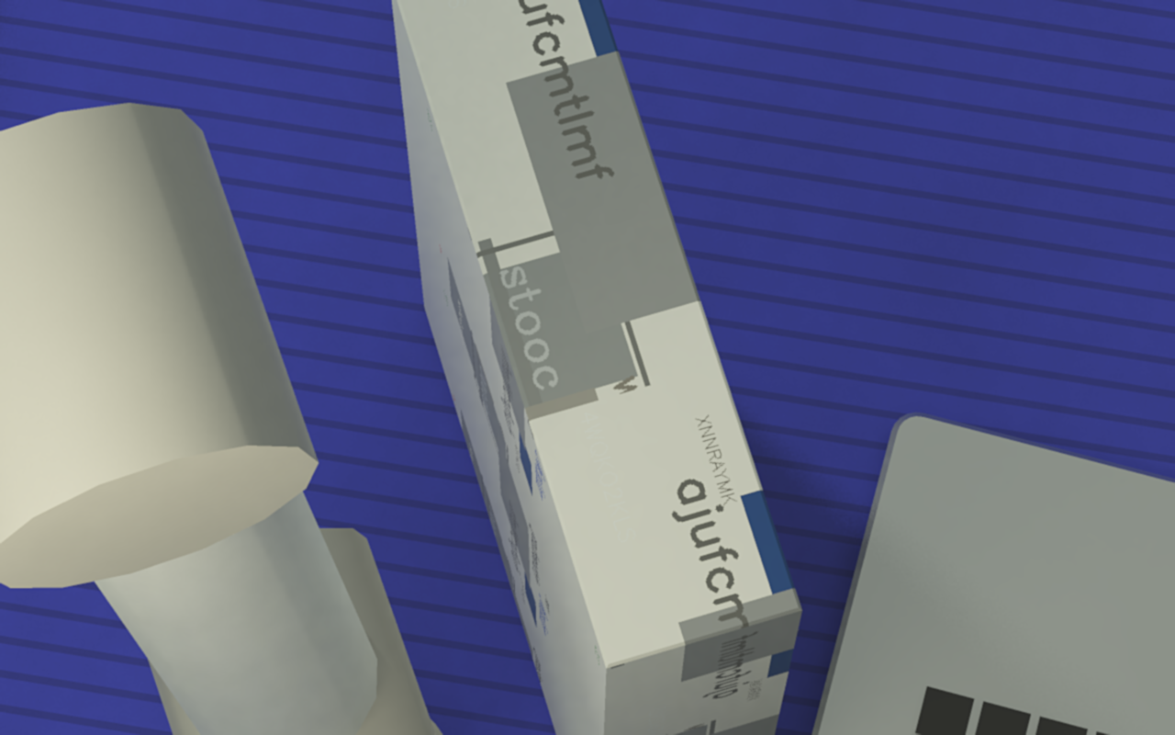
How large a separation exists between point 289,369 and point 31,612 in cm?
11.9

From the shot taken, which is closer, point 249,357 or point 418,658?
point 249,357

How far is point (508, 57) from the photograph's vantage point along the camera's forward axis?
3.725 ft

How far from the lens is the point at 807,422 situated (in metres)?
1.413

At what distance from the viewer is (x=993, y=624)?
4.528 feet

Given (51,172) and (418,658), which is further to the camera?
(418,658)

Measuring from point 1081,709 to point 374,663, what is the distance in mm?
310

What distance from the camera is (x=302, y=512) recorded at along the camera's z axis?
0.981m

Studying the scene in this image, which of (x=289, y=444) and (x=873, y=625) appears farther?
(x=873, y=625)

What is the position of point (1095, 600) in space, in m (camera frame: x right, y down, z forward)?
(0.167, 0.077, 1.383)

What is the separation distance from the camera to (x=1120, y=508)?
1392mm

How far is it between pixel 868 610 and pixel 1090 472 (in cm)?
8.8

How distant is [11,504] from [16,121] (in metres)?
0.647

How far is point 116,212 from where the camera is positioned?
82.0 centimetres

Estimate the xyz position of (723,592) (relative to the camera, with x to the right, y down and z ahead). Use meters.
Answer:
(0.035, 0.058, 1.092)

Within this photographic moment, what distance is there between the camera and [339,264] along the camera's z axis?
1.428 metres

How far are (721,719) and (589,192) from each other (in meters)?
0.167

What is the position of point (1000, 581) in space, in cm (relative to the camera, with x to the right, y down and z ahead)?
(13.6, 7.0, 138.4)

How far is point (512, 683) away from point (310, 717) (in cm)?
29.4

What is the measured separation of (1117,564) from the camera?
1.386 metres

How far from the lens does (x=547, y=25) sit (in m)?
1.138
